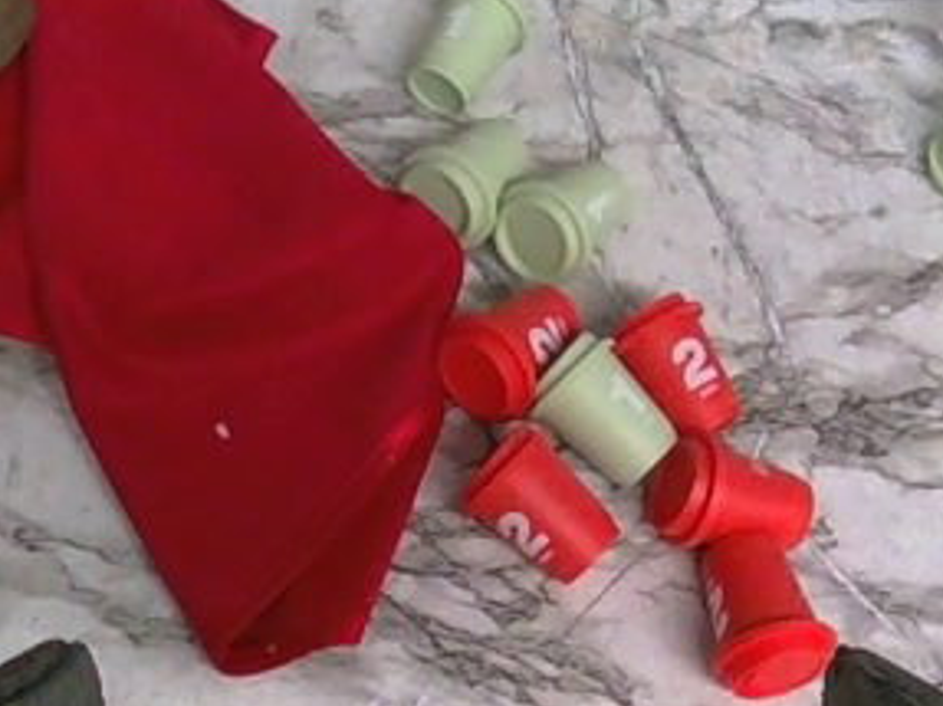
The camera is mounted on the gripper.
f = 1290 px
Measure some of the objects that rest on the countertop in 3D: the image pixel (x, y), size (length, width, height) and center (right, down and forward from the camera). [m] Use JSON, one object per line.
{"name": "red cup", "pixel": [537, 504], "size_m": [0.041, 0.027, 0.033], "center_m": [0.020, 0.050, 0.377]}
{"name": "red cup", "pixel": [704, 490], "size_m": [0.049, 0.028, 0.032], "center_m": [0.078, 0.049, 0.390]}
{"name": "red cup", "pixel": [494, 362], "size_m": [0.045, 0.033, 0.032], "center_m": [0.010, 0.000, 0.408]}
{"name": "red cup", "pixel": [668, 349], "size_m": [0.042, 0.027, 0.033], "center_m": [0.064, 0.011, 0.412]}

